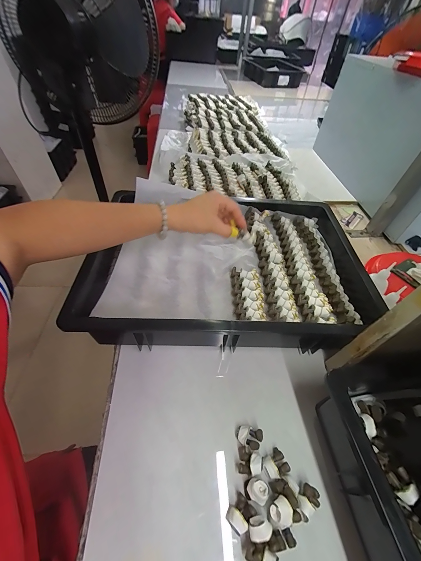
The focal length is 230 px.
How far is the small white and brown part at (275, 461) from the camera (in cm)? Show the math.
Edges: (273, 448), (287, 475)
Physical size ≈ 3.7 cm
Size in pixels = √((287 − 273)² + (475 − 448)²) = 30 px
Depth = focal length × physical size / size in pixels = 230 × 3.7 / 30 = 28.4 cm
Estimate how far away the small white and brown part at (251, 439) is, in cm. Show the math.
Edges: (236, 437), (263, 437)
Physical size ≈ 3.5 cm
Size in pixels = 263 − 236 = 27 px
Depth = focal length × physical size / size in pixels = 230 × 3.5 / 27 = 29.8 cm
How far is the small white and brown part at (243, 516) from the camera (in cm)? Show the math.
Edges: (238, 491), (240, 536)
Physical size ≈ 4.8 cm
Size in pixels = √((240 − 238)² + (536 − 491)²) = 45 px
Depth = focal length × physical size / size in pixels = 230 × 4.8 / 45 = 24.5 cm
